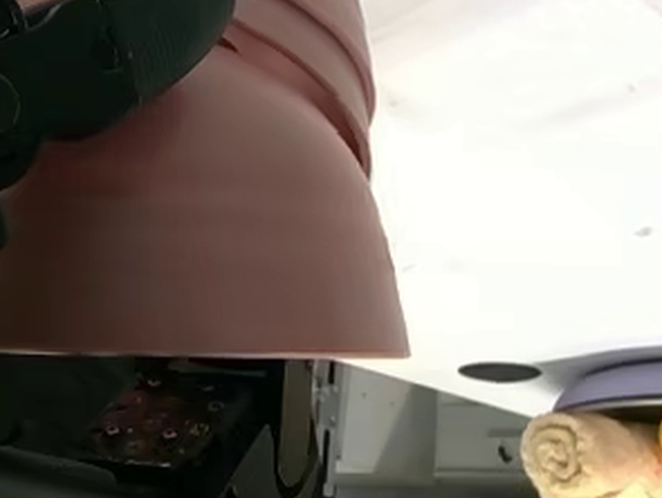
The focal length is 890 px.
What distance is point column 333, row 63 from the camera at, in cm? 16.6 cm
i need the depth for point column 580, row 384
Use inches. 24.1 in
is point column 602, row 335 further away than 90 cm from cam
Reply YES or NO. NO
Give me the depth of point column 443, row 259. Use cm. 45.7 cm
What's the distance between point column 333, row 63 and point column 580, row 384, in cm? 49.2 cm
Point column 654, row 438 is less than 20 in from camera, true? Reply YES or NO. NO
